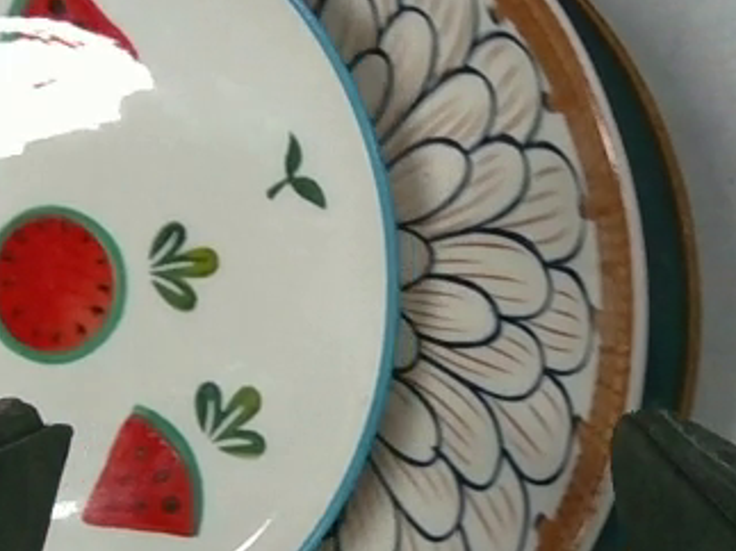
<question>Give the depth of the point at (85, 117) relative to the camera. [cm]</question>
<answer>23.6</answer>
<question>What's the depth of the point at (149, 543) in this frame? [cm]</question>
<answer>23.6</answer>
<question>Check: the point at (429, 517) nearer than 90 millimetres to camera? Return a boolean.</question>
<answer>false</answer>
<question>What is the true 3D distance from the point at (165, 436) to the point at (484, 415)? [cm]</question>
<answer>7.6</answer>
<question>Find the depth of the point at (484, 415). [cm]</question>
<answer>21.6</answer>
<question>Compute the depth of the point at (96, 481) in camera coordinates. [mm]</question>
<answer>241</answer>
